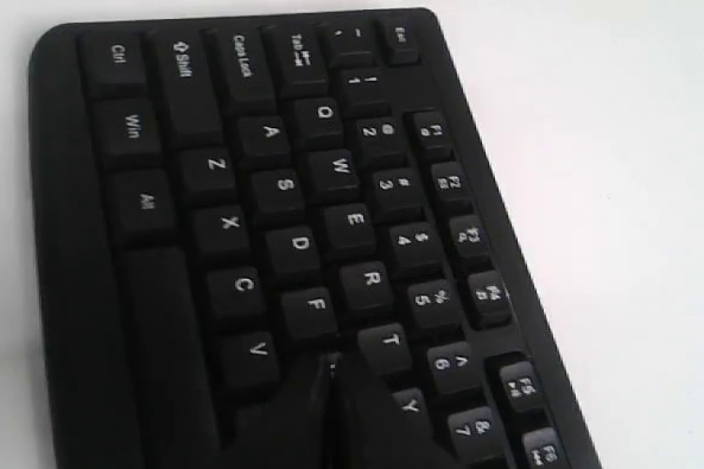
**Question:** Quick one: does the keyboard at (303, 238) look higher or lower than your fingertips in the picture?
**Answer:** higher

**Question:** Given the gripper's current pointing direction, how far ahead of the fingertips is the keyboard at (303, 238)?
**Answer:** 6.4 cm

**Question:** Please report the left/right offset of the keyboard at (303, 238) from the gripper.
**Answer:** 0.7 cm to the left

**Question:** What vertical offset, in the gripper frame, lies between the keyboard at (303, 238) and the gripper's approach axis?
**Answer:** 1.9 cm up

